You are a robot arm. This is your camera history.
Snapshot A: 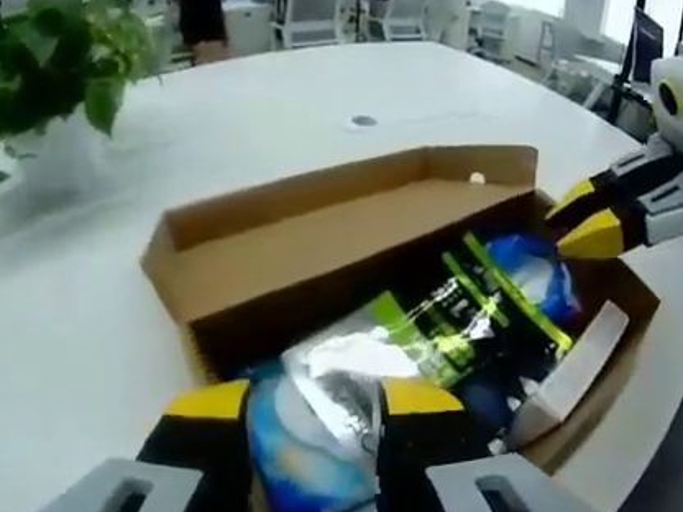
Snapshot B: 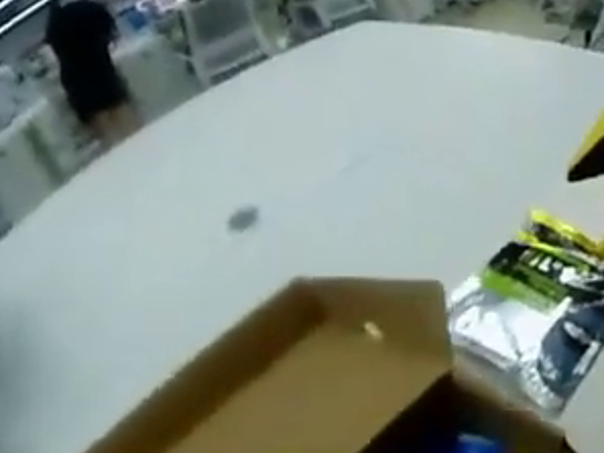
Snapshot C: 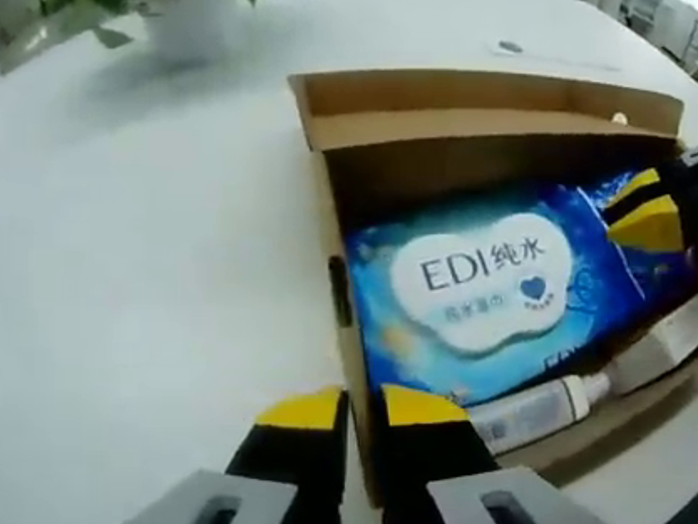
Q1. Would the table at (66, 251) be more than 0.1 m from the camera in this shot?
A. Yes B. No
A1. A.

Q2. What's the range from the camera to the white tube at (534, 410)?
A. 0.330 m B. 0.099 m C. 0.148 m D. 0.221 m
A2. C.

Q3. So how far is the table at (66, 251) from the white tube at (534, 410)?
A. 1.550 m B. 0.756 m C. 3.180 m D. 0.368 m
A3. D.

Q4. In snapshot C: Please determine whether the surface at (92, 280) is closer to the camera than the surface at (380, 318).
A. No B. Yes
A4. A.

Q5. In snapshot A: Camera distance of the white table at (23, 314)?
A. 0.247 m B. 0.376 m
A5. A.

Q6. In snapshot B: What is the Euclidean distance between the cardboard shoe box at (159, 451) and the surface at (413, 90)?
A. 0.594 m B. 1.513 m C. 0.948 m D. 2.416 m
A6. A.

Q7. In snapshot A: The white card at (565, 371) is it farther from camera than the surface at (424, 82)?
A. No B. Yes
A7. A.

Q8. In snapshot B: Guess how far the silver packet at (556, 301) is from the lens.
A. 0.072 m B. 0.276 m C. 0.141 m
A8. B.

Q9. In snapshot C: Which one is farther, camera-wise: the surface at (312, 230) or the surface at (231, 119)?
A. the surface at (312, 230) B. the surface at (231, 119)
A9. B.

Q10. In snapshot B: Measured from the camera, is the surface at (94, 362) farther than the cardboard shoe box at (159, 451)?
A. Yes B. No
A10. A.

